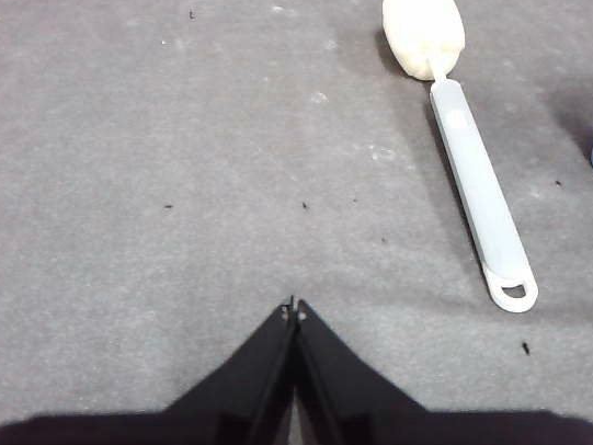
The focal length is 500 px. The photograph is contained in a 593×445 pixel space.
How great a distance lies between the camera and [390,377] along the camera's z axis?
0.650 feet

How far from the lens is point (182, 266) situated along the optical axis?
0.772ft

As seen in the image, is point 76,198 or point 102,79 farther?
point 102,79

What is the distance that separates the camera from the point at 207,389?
8.6cm

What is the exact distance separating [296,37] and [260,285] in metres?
0.257

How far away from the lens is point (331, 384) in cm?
8.8

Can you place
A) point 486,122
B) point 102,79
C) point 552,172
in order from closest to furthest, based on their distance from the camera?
point 552,172 → point 486,122 → point 102,79

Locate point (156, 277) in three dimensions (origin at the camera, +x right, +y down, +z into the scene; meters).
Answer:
(-0.065, 0.026, 0.230)

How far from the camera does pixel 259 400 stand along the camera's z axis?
0.083m

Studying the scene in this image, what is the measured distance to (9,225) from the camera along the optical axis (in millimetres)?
251

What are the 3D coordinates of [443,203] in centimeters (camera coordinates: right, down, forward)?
(8.0, -1.0, 27.2)

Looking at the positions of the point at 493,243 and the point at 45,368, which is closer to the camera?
the point at 45,368

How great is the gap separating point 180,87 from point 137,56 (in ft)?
0.192

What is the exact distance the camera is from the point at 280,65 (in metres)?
0.376

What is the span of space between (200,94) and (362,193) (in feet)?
0.469

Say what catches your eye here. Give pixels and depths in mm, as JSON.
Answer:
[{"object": "cup brush", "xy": [462, 140], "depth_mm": 282}]

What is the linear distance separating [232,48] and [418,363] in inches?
11.38

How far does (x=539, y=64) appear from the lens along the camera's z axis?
1.274ft
